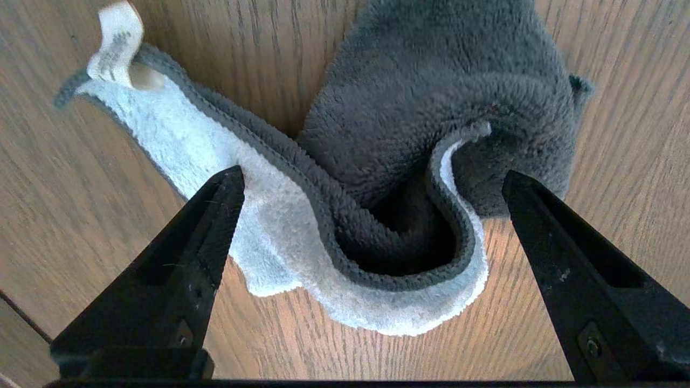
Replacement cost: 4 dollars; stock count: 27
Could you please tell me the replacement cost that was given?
4 dollars
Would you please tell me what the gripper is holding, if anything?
Nothing; its jaws are open.
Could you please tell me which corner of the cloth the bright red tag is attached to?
The tag on the cloth is actually whitish rather than bright red, and it is at the upper-left corner.
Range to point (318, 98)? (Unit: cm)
approximately 13.2 centimeters
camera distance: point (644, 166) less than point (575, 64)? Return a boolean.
false
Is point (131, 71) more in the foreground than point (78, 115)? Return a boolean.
true
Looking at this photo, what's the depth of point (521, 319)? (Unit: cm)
approximately 23.4 centimeters
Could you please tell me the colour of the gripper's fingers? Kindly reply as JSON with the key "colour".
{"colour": "black"}
